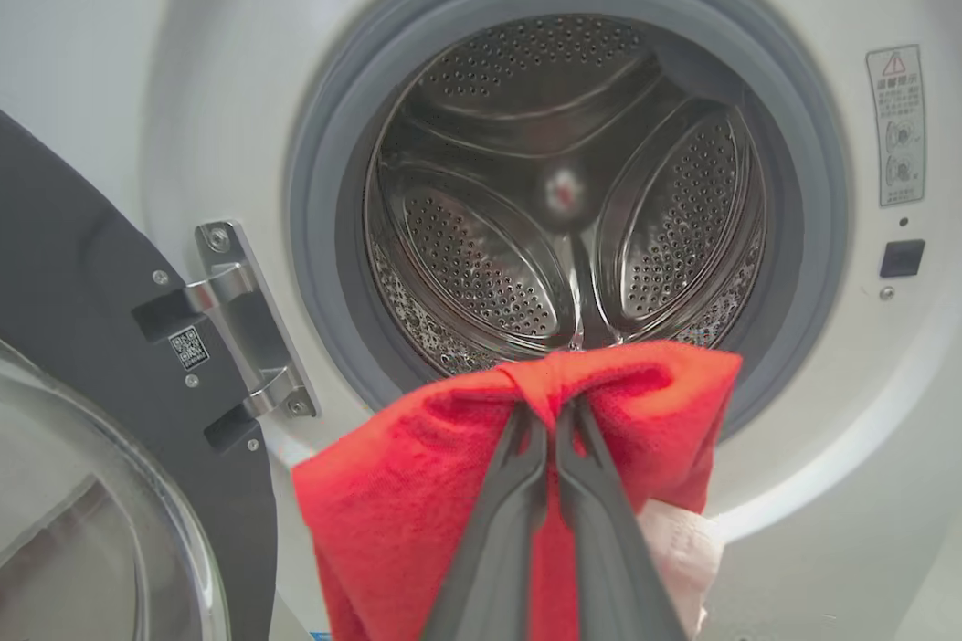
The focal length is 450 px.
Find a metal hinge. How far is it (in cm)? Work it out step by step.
Pixel: (228, 295)
Endpoints: (198, 227), (274, 408)
Span in the image = sqrt((274 - 198)^2 + (408 - 227)^2) = 196 px
Actual span ≈ 10.9 cm
Depth = focal length * actual span / span in the image = 450 * 10.9 / 196 = 25.0 cm
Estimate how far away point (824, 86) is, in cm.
19.6
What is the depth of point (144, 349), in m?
0.197
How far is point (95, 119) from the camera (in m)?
0.203
